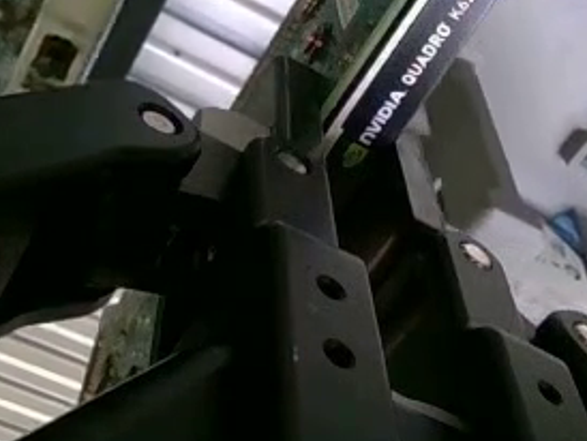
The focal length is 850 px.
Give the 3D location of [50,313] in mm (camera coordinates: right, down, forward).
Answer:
(-29, 11, 102)

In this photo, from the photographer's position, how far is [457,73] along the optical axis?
15.29 inches

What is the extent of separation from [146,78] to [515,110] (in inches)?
7.23

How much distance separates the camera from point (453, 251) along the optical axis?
118mm

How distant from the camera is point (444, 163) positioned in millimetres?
349

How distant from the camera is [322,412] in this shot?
7.3cm

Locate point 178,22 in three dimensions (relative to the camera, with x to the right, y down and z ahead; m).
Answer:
(-0.055, -0.095, 0.400)

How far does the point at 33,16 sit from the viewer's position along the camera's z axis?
0.38 metres

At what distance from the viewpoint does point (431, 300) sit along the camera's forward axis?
0.11 meters

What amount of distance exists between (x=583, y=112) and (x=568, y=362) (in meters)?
0.33

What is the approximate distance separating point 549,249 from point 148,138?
0.35 meters

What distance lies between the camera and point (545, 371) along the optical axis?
0.10 meters

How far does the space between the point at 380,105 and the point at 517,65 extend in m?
0.29

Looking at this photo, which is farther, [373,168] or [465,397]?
[373,168]

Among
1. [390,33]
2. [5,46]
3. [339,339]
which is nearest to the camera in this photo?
[339,339]

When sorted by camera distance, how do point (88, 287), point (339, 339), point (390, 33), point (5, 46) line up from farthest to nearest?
point (5, 46) > point (390, 33) > point (88, 287) > point (339, 339)

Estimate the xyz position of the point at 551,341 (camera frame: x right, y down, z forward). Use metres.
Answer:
(0.034, 0.016, 0.113)

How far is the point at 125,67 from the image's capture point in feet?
1.29

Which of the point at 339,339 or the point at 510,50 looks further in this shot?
the point at 510,50

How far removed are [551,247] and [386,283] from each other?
32.1 centimetres

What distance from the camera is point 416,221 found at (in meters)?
0.12

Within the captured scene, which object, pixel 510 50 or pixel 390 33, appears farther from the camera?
pixel 510 50

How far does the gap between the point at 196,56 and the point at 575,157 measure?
195mm
